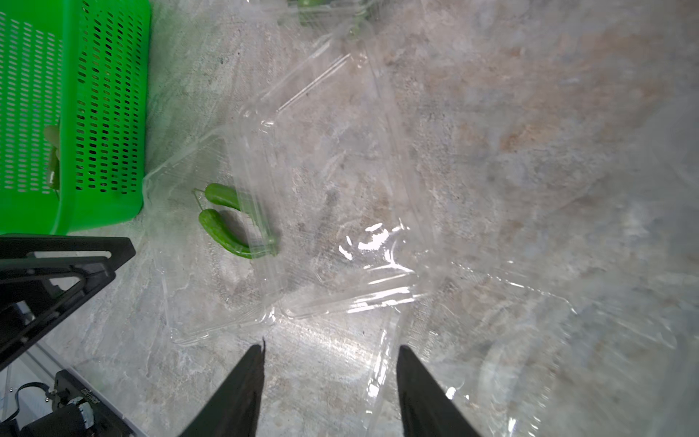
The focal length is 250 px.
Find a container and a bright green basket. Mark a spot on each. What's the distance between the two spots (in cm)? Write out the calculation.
Container: at (321, 138), depth ~ 24.7 cm
Bright green basket: at (74, 47), depth ~ 25.2 cm
Offset across the image ~ 27.1 cm
Depth offset = 25.2 - 24.7 = 0.5 cm
Total distance = sqrt(offset across the image**2 + depth offset**2) = sqrt(27.1**2 + 0.5**2) = 27.1 cm
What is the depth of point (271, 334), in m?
0.265
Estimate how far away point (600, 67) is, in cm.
16.8
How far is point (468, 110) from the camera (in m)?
0.197
